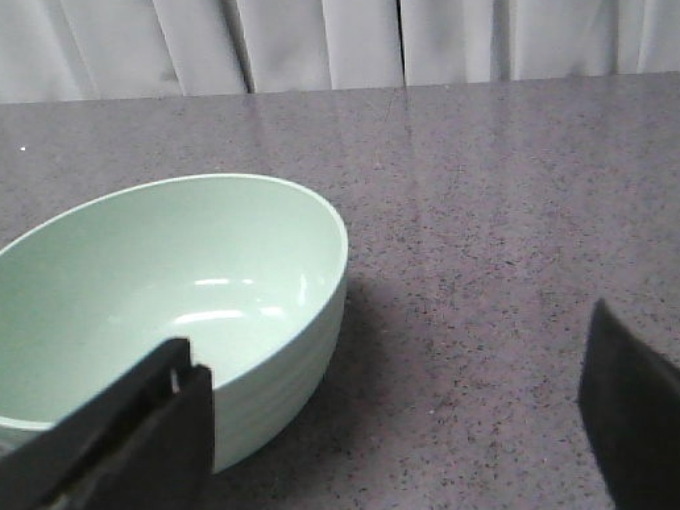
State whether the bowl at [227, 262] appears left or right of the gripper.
Left.
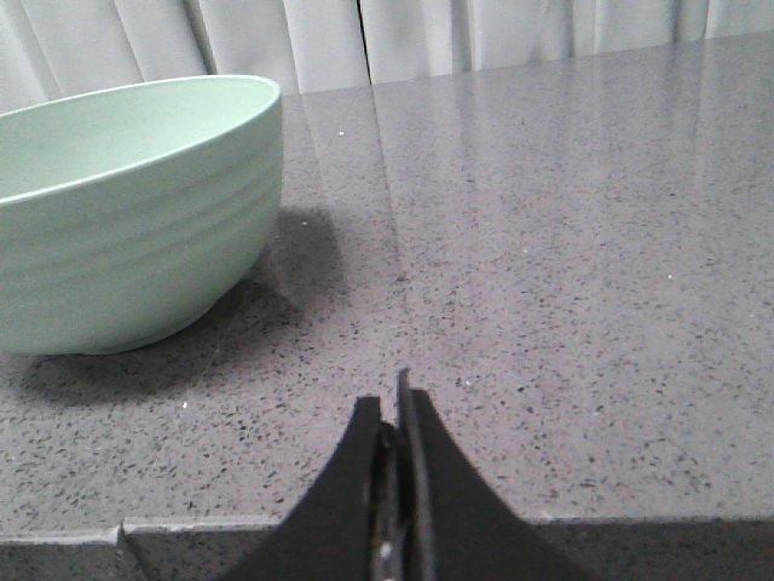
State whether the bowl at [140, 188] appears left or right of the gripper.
Left.
